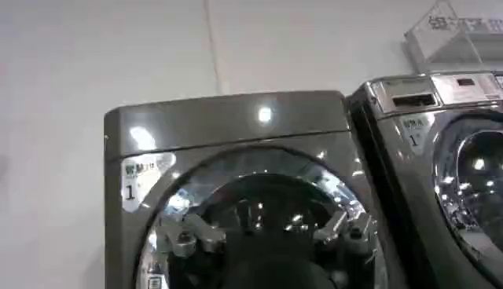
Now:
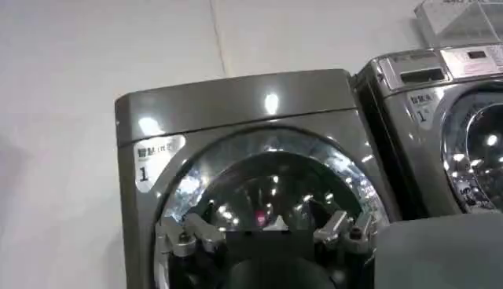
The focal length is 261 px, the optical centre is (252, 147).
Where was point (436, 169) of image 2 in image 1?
[427, 193]
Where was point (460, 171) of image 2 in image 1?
[450, 194]
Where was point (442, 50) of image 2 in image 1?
[432, 76]
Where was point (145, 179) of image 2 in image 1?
[131, 197]
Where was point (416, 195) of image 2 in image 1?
[407, 220]
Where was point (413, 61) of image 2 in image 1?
[405, 86]
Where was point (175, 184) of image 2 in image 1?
[163, 203]
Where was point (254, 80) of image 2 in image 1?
[248, 99]
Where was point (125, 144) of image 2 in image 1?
[112, 159]
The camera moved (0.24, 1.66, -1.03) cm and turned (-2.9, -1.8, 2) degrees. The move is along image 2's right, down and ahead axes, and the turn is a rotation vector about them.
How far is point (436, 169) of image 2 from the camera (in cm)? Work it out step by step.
Match in image 1: (427, 193)
Lens distortion: small
With the camera's turn undone = (427, 193) rotated by (2.9, 1.8, -2) degrees = (439, 174)
Disparity in y = 174 - 169 = 5 px, too small to triangulate
Depth by eye ≈ 72.2 cm
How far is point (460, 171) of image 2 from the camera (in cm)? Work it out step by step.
Match in image 1: (450, 194)
Lens distortion: small
With the camera's turn undone = (450, 194) rotated by (2.9, 1.8, -2) degrees = (463, 174)
Disparity in x = 463 - 460 = 3 px, too small to triangulate
Depth by eye ≈ 73.4 cm
